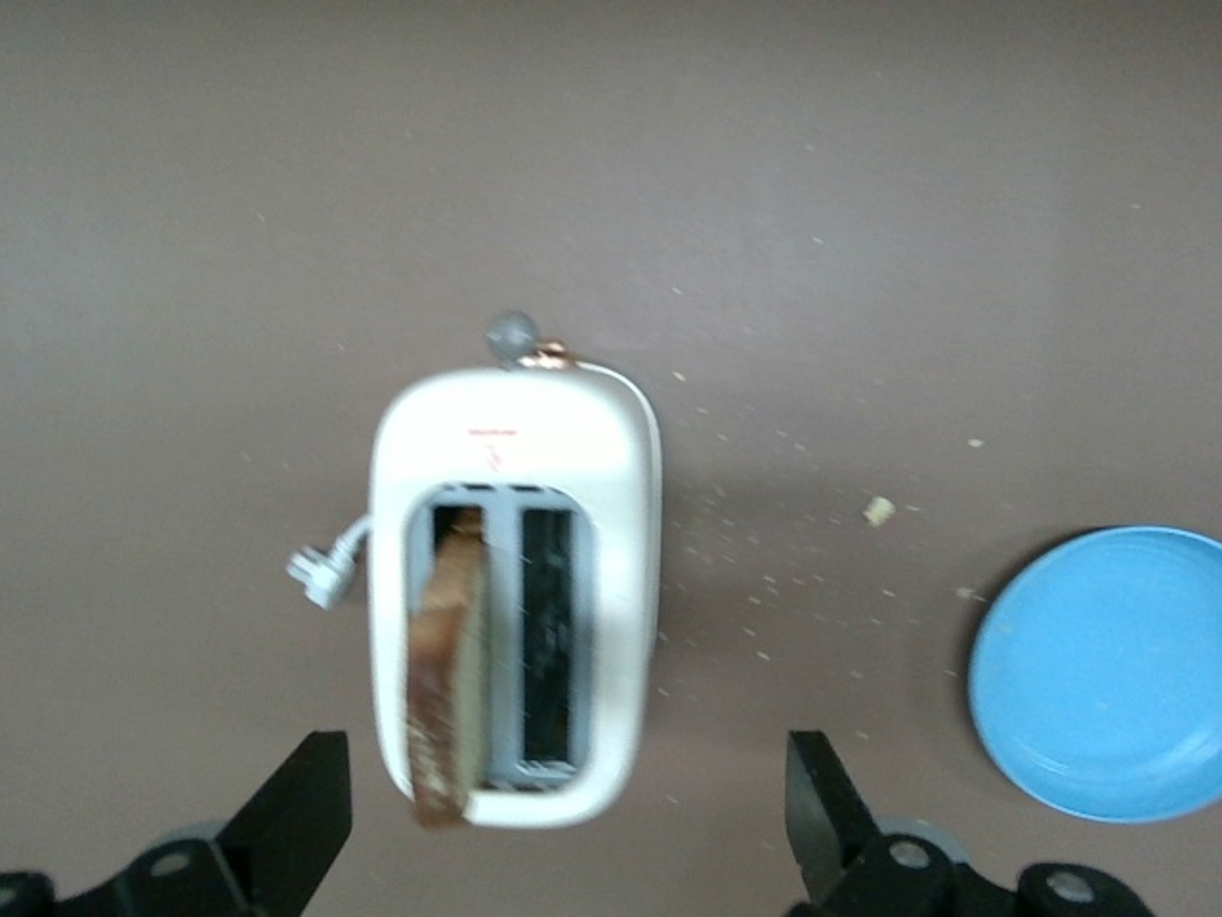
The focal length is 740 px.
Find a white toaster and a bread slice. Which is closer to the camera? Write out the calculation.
White toaster: pixel (541, 440), depth ≈ 33.2 cm
Bread slice: pixel (447, 631), depth ≈ 28.3 cm
Compare the depths: 28.3 < 33.2
Answer: bread slice
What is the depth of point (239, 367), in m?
0.502
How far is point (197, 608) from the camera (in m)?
0.528
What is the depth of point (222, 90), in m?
0.478
